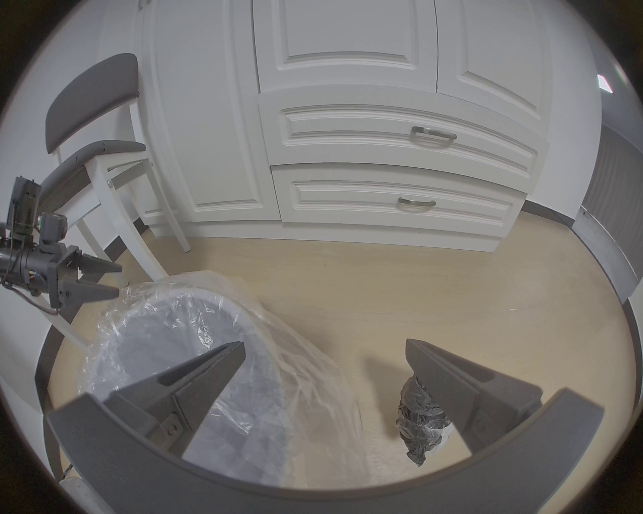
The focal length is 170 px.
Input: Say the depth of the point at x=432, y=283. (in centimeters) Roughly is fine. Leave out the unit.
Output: 43
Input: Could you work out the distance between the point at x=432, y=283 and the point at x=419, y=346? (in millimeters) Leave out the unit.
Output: 437
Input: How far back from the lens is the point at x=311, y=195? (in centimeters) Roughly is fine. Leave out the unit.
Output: 47
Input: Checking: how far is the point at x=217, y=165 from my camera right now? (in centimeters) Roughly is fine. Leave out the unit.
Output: 43
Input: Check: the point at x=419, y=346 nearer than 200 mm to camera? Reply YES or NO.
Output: YES
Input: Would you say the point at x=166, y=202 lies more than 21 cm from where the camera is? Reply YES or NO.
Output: YES
